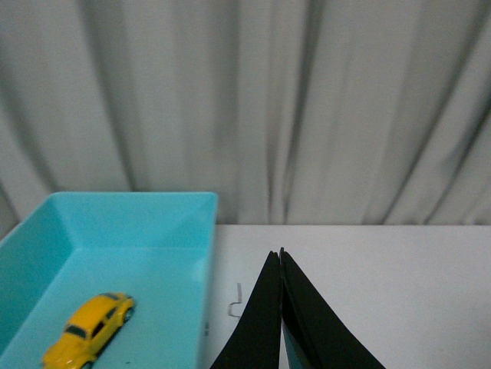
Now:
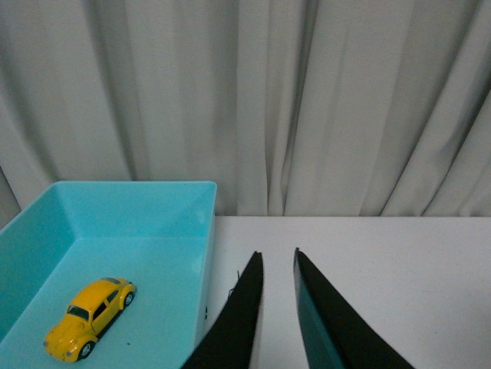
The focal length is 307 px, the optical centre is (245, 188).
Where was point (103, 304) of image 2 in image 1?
[101, 321]
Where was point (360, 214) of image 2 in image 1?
[362, 222]
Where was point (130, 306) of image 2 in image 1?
[129, 322]
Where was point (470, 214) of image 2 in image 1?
[474, 222]
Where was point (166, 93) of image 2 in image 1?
[165, 102]
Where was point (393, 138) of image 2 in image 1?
[396, 147]
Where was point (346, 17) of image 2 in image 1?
[350, 26]
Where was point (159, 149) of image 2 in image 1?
[159, 158]
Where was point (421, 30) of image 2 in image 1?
[427, 38]
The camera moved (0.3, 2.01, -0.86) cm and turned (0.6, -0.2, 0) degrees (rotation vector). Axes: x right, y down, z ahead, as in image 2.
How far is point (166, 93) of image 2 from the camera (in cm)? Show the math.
Same point in image 1: (165, 102)
Lens distortion: small
With the camera's turn undone = (165, 102) rotated by (-0.6, 0.2, 0) degrees = (166, 106)
Disparity in y = 106 - 93 = 13 px
Pixels from centre = 106 - 188 = -82 px
Depth = (focal length × move down - pixels from centre × move ahead) / disparity = (307 × 2.01 - (-82) × (-0.86)) / 13 = (617.07 - 70.52) / 13 = 546.55 / 13 = 42.0 cm
